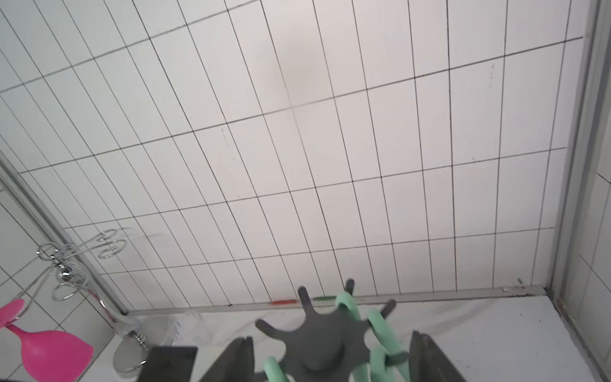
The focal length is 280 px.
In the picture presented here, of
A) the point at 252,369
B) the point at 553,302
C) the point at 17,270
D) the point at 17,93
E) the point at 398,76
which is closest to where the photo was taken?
the point at 252,369

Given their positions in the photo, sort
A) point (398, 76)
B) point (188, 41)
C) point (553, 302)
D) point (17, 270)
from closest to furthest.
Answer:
point (398, 76), point (188, 41), point (553, 302), point (17, 270)

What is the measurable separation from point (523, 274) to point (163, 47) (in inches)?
32.53

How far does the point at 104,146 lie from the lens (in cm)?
65.4

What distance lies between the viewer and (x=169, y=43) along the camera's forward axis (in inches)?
20.01

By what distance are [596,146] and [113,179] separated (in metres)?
0.945

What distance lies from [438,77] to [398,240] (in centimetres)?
31.9

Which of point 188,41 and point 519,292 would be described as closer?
point 188,41

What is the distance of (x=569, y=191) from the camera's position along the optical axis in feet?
1.470

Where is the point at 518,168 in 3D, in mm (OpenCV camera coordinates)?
(379, -37, 469)

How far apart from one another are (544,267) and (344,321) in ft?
1.991

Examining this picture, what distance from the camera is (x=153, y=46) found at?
1.701 ft

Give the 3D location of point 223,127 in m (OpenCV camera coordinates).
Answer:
(-0.156, -0.115, 0.563)

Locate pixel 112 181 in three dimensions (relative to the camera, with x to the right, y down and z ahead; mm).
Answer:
(-448, -20, 700)

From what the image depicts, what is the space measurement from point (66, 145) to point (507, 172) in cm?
91.9

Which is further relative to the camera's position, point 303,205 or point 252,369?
point 303,205

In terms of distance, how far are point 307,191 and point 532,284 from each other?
1.738ft

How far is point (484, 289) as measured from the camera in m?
0.608

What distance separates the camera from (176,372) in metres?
0.154

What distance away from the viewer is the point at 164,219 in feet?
2.382

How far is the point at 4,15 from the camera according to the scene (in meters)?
0.556

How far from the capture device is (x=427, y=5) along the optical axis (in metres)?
0.392

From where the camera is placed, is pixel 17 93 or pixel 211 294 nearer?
pixel 17 93
